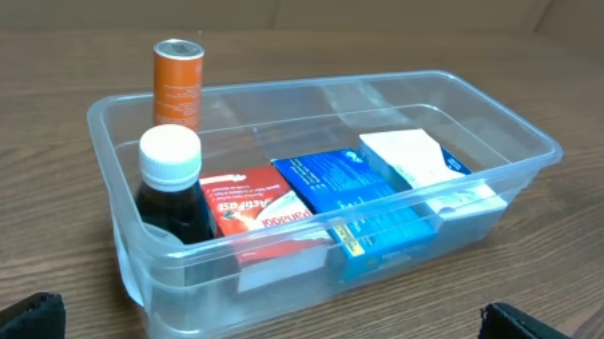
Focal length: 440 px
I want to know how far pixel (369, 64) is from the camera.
Depth: 646 millimeters.
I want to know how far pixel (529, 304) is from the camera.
Depth: 344 millimeters.
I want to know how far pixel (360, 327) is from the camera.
Depth: 292 millimeters.
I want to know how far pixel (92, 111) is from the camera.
Depth: 246 millimeters.
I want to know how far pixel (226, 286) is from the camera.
Depth: 222 millimeters.
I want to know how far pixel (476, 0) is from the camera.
Depth: 843 millimeters.
